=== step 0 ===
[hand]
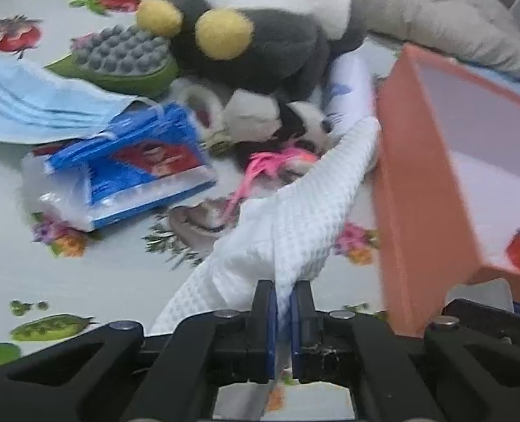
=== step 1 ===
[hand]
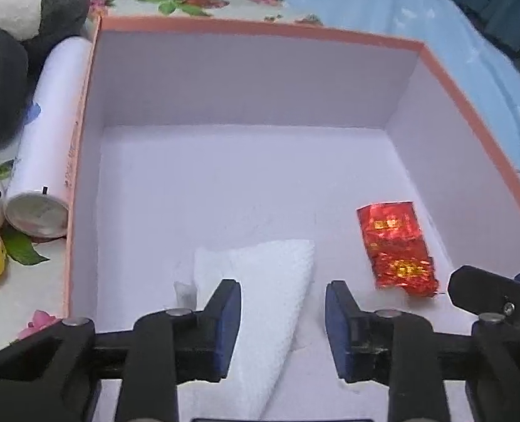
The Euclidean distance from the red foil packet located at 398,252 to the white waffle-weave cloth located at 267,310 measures 132 millimetres.
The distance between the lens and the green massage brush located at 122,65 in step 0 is 428 millimetres.
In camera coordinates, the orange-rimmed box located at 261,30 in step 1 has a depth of 379 millimetres.
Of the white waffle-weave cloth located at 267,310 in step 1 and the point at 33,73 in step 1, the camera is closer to the white waffle-weave cloth located at 267,310 in step 1.
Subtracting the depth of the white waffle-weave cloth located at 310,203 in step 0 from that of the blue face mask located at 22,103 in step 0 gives 211 millimetres.
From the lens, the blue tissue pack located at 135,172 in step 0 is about 369 millimetres away.
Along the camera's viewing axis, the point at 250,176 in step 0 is 421 millimetres out.
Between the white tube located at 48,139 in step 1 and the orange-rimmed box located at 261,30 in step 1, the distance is 198 millimetres.
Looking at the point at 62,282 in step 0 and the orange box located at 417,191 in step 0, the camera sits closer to the point at 62,282 in step 0.
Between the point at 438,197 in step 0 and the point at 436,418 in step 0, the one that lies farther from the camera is the point at 438,197 in step 0.
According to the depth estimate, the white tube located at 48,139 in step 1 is 334 millimetres from the camera.
